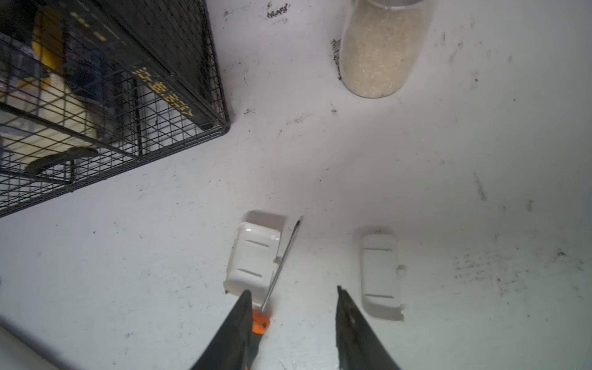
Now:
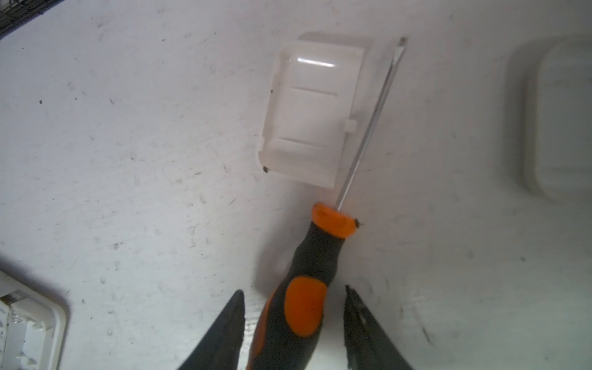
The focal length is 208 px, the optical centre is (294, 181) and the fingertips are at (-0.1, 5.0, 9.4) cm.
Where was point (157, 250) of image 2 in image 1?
[156, 339]
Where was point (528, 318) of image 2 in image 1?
out of view
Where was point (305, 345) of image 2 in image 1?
out of view
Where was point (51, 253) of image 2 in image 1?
[79, 340]
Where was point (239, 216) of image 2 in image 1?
[211, 317]
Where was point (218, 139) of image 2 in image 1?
[203, 266]
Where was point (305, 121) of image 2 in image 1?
[251, 261]
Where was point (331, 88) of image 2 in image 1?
[266, 242]
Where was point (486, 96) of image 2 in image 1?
[342, 252]
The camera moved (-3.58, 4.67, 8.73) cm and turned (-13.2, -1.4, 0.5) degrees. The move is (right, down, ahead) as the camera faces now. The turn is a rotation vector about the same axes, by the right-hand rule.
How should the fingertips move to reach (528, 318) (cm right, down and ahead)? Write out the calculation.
In image 1: out of view, so can't triangulate
Depth by eye ≈ 8.3 cm
Right of the camera ≈ 9.4 cm
Down from the camera ≈ 5.1 cm
From the fingertips = (right, down, depth) - fingertips = (9.4, 5.1, 8.3) - (-0.1, 5.0, 9.4) = (9.5, 0.1, -1.1) cm
Between the fingers? no
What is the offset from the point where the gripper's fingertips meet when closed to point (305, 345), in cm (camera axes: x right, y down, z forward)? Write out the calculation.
In image 1: out of view, so can't triangulate
Depth by eye ≈ 8.0 cm
Right of the camera ≈ 0.4 cm
Down from the camera ≈ 5.9 cm
From the fingertips = (right, down, depth) - fingertips = (0.4, 5.9, 8.0) - (-0.1, 5.0, 9.4) = (0.5, 0.9, -1.4) cm
Between the fingers? yes
